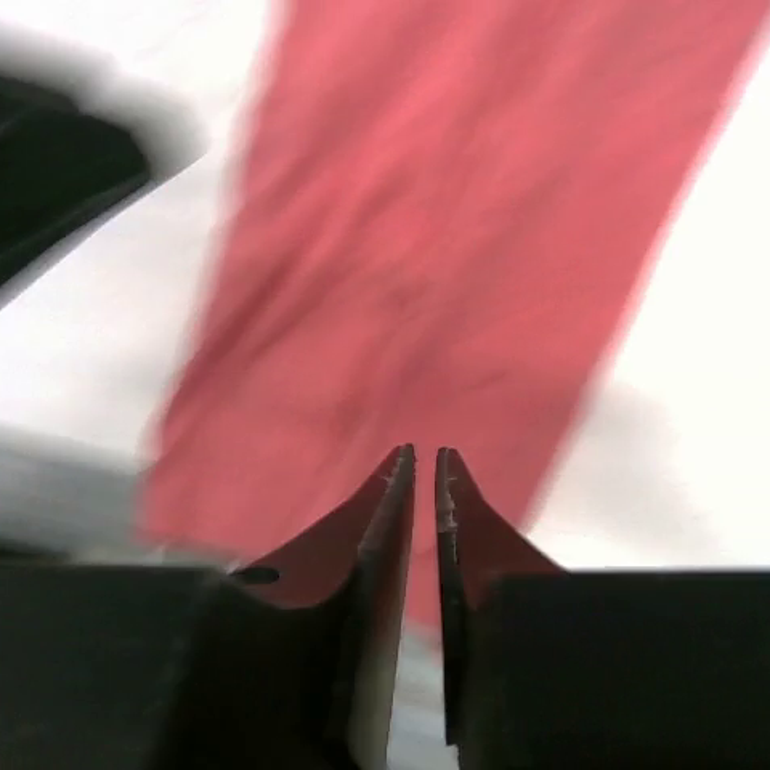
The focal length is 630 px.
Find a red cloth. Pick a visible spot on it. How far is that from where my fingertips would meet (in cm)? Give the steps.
Where the fingertips would meet: at (424, 464), depth ~ 14.9 cm
Red cloth: at (467, 167), depth ~ 28.8 cm
Forward = object depth - fingertip depth = 28.8 - 14.9 = 13.9 cm
Right of the fingertips ~ 1.4 cm
Down from the fingertips ~ -12.1 cm
Total distance = sqrt(forward**2 + right**2 + down**2) = sqrt(13.9**2 + 1.4**2 + (-12.1)**2) = 18.5 cm
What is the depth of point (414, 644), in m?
0.33
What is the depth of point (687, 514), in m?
0.29
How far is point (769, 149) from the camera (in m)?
0.27
